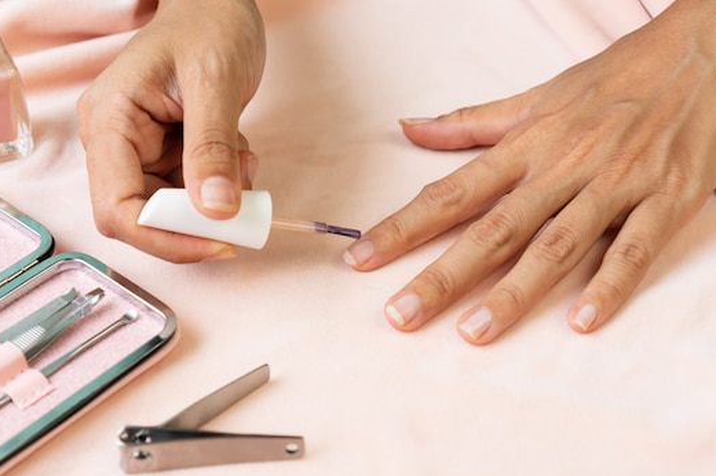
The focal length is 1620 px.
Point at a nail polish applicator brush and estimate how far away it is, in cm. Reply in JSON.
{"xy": [233, 227], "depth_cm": 54.9}
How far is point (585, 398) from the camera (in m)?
0.534
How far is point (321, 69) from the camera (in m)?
0.680
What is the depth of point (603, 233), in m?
0.595
